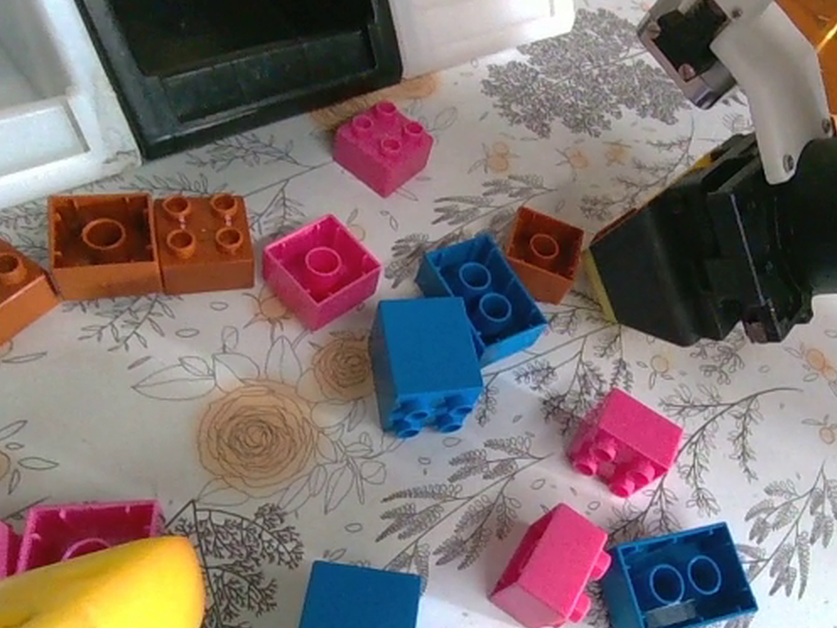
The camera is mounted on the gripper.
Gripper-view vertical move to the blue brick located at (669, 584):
down
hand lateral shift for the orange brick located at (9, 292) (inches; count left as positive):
6.4
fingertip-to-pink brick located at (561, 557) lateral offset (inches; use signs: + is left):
-0.5
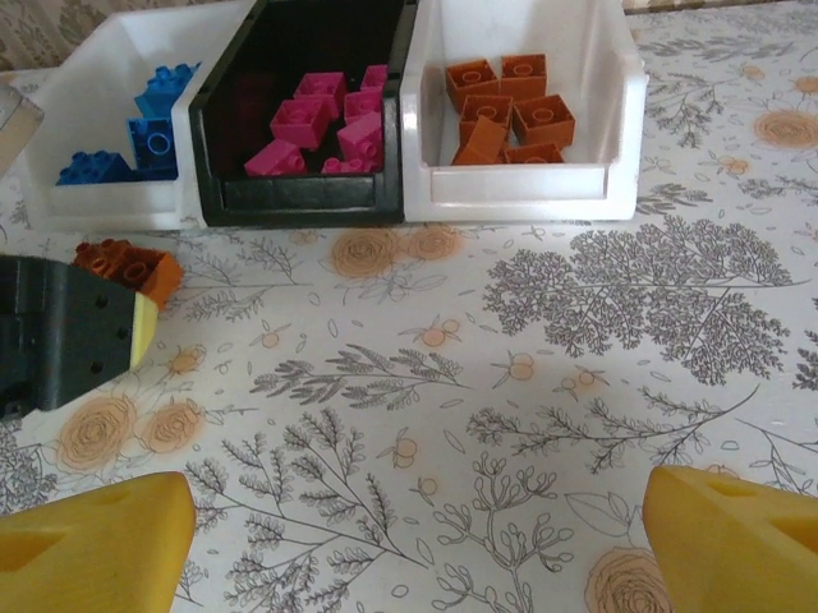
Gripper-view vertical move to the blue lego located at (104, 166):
up
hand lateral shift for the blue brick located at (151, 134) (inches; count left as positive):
6.8
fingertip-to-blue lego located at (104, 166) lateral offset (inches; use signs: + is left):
7.9
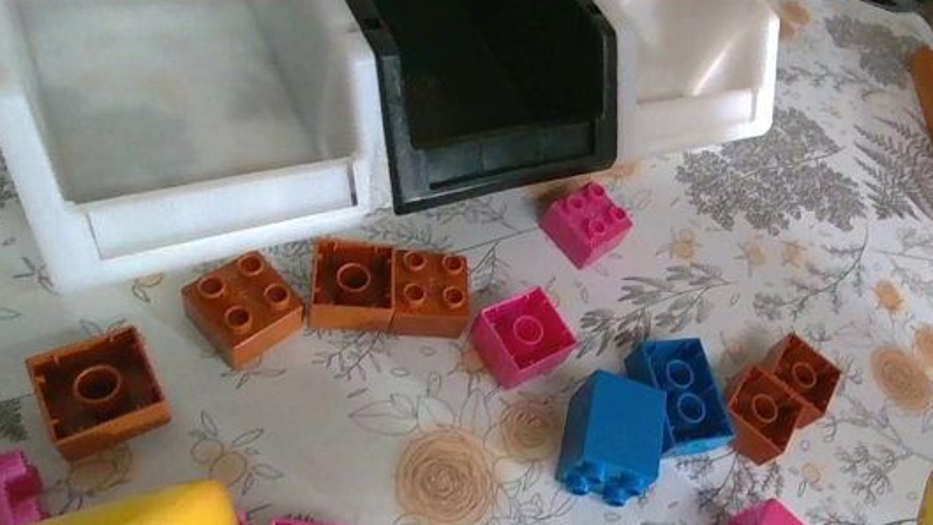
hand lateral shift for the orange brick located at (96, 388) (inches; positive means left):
6.2
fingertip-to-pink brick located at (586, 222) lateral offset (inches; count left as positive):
-0.3
